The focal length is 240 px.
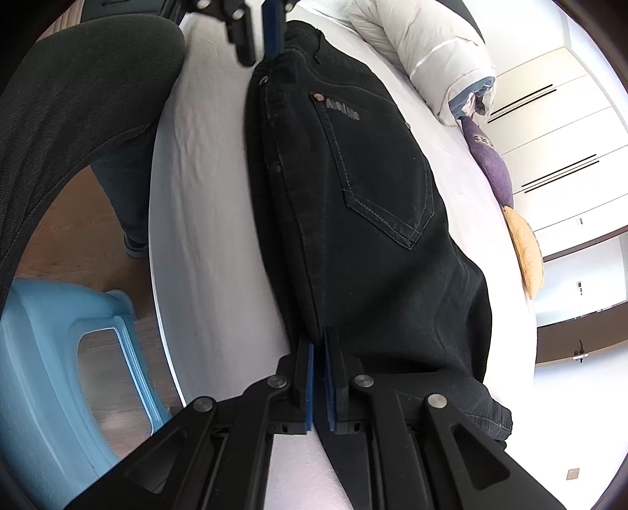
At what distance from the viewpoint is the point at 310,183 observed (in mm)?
151

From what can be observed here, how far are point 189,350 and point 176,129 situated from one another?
0.496 feet

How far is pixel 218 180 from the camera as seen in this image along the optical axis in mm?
142

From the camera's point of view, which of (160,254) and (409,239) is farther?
(409,239)

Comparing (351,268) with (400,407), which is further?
(351,268)

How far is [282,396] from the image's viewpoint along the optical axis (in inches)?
2.84

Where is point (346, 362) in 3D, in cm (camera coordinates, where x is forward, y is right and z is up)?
(9.1, 1.4, -3.9)

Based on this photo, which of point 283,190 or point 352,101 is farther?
point 352,101

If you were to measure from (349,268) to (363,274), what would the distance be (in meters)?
0.012

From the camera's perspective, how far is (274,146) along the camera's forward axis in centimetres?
15.0

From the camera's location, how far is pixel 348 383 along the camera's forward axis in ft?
0.251

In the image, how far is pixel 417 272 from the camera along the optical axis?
0.195 metres

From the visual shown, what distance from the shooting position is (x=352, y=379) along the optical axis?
0.077m

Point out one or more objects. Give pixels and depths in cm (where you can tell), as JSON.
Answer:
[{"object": "yellow pillow", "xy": [526, 251]}, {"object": "white bed", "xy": [204, 219], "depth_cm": 13.5}, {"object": "rolled white duvet", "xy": [431, 51]}, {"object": "black pants", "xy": [373, 204], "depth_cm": 18.8}, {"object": "purple pillow", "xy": [490, 168], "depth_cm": 73.3}, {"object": "light blue plastic stool", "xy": [51, 353]}]

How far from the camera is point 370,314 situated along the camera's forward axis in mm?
163

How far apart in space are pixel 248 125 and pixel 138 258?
2.056 feet

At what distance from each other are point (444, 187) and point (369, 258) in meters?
0.331

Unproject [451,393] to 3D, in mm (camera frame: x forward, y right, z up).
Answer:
(168, 125, -114)
